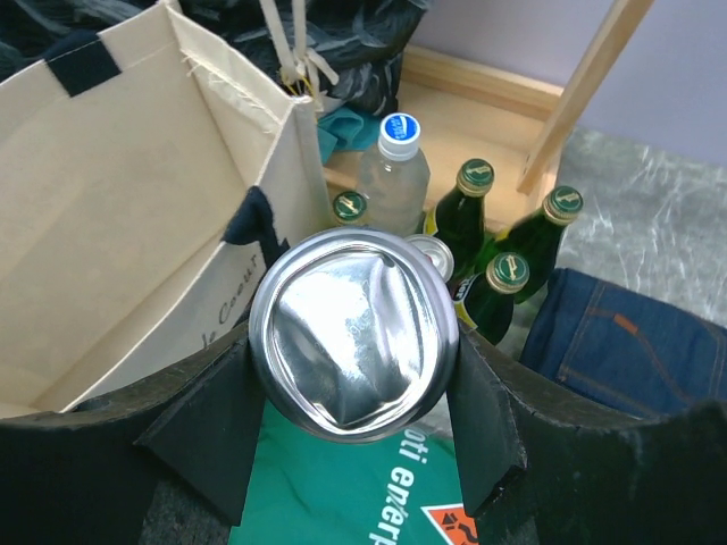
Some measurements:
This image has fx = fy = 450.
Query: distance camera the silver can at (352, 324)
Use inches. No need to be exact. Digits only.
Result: 4
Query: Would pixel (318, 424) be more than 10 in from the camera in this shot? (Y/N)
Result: N
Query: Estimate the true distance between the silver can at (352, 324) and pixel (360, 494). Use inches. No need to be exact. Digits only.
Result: 12
